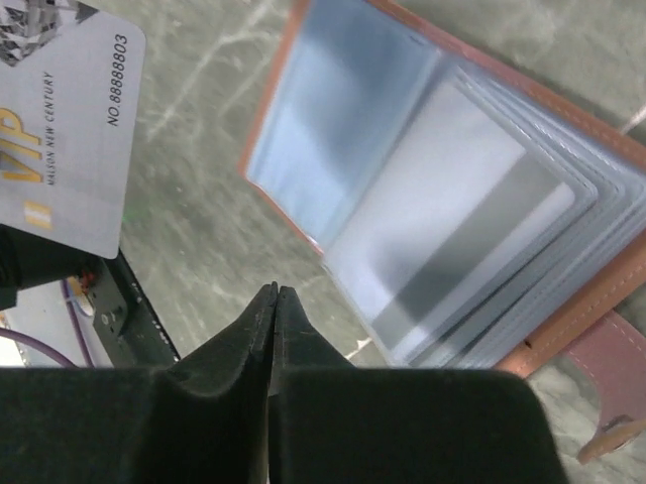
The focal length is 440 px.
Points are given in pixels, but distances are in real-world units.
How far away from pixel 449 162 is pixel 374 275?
51 mm

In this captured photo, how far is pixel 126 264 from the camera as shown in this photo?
36.8cm

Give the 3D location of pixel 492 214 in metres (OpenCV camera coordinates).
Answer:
(0.050, -0.008, 0.132)

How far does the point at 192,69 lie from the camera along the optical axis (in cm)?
24.4

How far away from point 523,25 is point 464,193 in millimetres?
52

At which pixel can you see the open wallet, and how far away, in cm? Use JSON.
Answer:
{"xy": [464, 193], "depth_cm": 13.8}

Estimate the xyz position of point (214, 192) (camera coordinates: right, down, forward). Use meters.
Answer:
(-0.065, -0.030, 0.256)

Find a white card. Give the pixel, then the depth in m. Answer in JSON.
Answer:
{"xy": [44, 115], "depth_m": 0.108}

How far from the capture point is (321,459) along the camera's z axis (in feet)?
0.096

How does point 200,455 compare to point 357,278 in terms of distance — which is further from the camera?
point 357,278

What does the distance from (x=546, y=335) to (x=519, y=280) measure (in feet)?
0.090

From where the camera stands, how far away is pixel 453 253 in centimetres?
14.3

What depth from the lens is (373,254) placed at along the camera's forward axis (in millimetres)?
167

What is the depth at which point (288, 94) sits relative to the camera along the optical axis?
0.607 ft

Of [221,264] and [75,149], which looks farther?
[221,264]

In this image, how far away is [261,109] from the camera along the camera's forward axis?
0.699ft

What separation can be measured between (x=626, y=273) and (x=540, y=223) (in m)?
0.029

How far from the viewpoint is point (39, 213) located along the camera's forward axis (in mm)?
134

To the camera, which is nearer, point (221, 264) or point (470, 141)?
point (470, 141)
